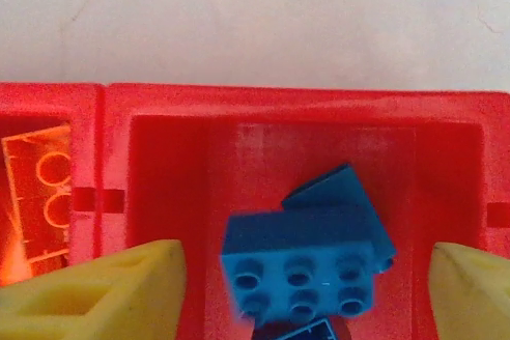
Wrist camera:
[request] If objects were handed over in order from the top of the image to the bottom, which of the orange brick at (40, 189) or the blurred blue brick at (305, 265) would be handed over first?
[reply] the orange brick
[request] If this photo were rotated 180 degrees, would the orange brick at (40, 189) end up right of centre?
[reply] yes
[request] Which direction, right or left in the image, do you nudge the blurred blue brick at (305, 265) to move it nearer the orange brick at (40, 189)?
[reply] left
